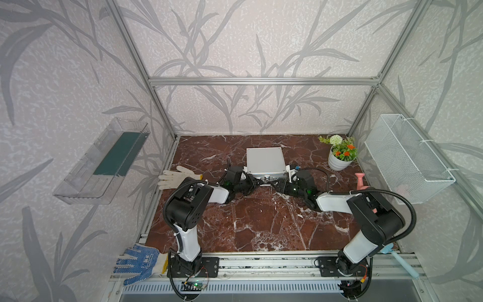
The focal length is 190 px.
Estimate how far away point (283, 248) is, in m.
0.800
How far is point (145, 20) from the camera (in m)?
0.768
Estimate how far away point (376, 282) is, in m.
0.725
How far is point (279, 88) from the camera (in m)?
1.020
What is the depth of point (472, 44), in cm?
58.1
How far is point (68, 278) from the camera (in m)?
0.570
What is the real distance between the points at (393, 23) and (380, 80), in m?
0.250
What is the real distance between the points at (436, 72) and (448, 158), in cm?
32.6
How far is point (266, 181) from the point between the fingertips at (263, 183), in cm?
3.8
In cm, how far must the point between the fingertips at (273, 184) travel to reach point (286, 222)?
18.6
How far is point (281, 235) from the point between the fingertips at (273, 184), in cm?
23.7
